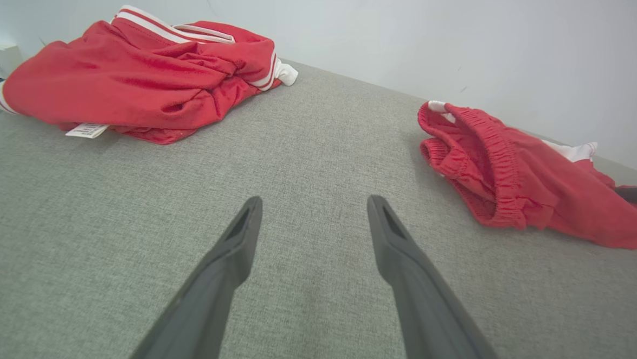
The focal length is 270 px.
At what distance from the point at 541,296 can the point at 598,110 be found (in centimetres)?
65.3

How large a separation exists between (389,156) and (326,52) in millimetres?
420

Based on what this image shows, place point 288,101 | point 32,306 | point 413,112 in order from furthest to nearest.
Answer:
point 413,112 → point 288,101 → point 32,306

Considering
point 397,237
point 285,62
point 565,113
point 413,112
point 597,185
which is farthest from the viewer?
point 565,113

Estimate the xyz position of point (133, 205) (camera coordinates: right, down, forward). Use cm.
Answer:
(-12.5, 1.7, 17.0)

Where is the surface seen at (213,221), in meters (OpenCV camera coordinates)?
(-0.071, 0.029, 0.174)

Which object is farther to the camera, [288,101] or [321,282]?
[288,101]

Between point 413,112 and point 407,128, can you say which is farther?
point 413,112

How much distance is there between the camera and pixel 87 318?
126 millimetres

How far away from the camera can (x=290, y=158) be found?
0.227 m

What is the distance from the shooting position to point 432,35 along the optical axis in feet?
1.781

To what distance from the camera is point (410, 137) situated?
0.966ft

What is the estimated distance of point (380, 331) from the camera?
15.1 cm

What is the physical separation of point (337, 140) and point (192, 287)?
212 millimetres

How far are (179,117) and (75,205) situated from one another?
94 millimetres

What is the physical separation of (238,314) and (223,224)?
0.060 metres

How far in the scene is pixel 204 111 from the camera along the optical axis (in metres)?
0.232

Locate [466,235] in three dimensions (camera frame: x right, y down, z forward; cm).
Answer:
(11.9, 4.5, 20.7)

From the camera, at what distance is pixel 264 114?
0.269 meters

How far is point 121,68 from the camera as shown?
0.707 ft

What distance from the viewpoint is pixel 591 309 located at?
0.187 metres

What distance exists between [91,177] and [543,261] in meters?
0.355

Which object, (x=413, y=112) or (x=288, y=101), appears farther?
(x=413, y=112)
